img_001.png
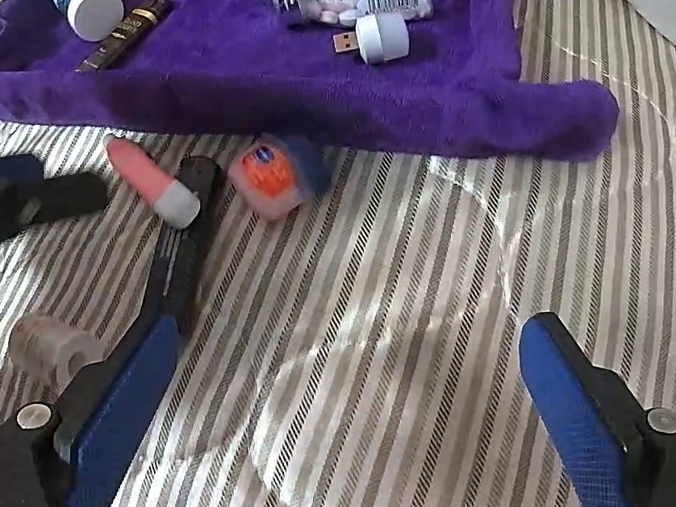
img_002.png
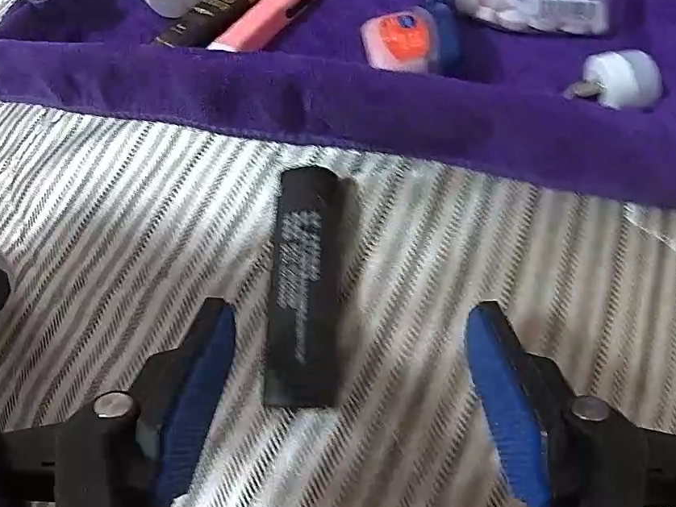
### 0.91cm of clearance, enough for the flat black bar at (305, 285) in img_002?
No.

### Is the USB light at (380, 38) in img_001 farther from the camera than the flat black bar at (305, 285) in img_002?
Yes.

